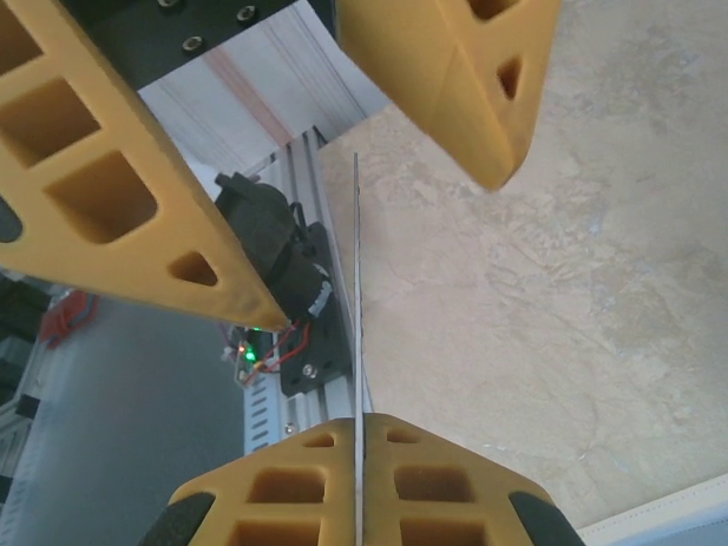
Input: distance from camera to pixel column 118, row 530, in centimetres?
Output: Pixel column 118, row 530 sits about 44.0 cm away.
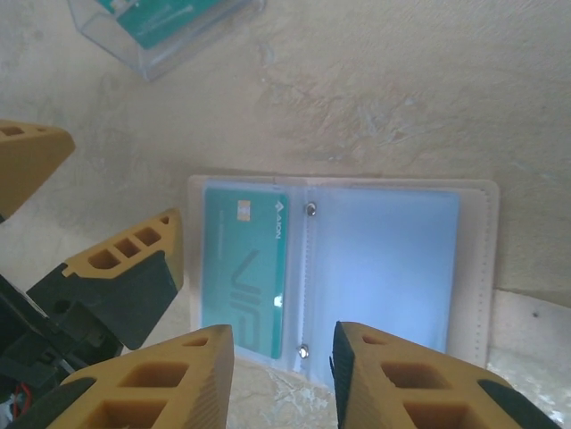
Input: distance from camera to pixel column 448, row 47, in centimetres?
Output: Pixel column 448, row 47 sits about 13.9 cm away.
